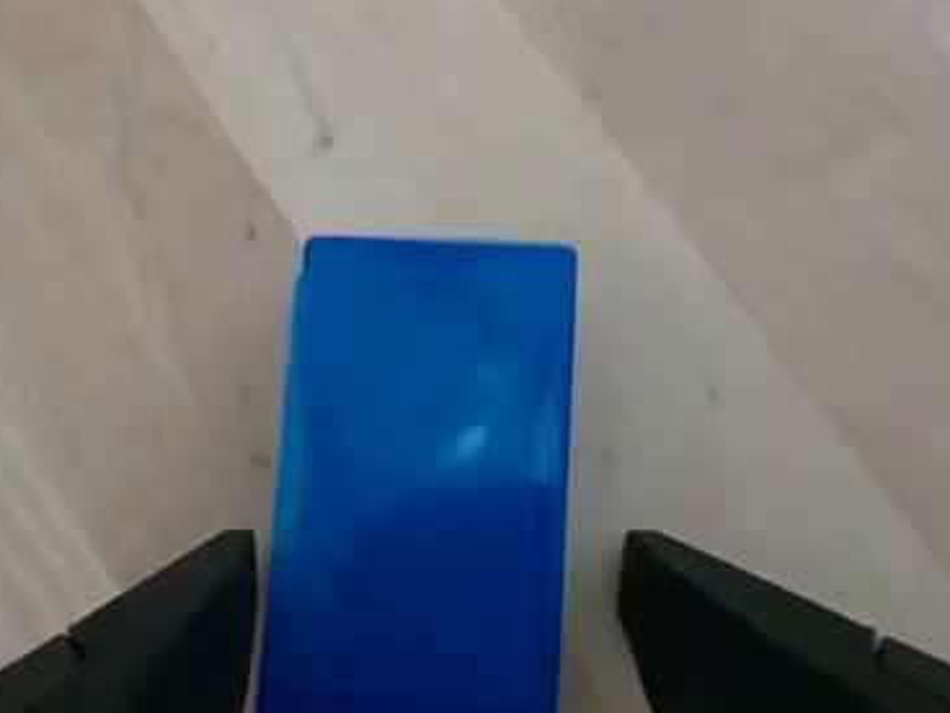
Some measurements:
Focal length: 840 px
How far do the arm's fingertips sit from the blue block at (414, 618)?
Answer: ~0.024 m
